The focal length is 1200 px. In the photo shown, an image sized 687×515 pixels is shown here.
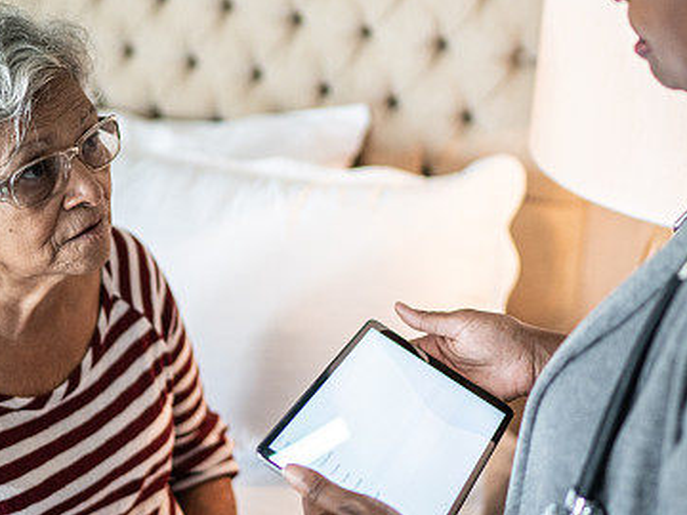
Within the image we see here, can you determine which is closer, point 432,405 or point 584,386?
point 584,386

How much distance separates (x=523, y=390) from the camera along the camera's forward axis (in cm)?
127

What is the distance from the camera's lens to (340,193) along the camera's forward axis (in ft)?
6.40

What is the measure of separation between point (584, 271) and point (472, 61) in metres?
0.43

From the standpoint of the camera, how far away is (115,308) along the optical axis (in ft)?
4.81

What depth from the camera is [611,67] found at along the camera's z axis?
154cm

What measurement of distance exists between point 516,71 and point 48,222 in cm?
105

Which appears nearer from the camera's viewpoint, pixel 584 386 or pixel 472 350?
pixel 584 386

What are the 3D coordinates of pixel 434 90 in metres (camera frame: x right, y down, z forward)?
(0.16, -0.30, 2.14)

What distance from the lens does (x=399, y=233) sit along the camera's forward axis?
75.1 inches

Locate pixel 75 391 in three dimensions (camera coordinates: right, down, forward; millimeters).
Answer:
(-304, 152, 1376)

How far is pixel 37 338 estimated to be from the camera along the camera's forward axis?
137 cm

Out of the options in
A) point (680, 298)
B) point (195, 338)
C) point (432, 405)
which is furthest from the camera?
point (195, 338)

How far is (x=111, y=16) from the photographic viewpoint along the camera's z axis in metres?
2.37

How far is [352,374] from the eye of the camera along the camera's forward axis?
1.29 metres

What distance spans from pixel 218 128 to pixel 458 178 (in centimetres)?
51

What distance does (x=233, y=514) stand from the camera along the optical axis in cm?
159

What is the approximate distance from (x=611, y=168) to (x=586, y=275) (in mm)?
601

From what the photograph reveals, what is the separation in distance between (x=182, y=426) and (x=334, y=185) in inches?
22.5

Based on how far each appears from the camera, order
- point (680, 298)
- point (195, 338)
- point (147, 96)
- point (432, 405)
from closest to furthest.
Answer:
point (680, 298) < point (432, 405) < point (195, 338) < point (147, 96)

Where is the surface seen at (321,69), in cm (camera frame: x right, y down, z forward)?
(-4, -35, 223)

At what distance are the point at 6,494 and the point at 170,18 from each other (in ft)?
4.09
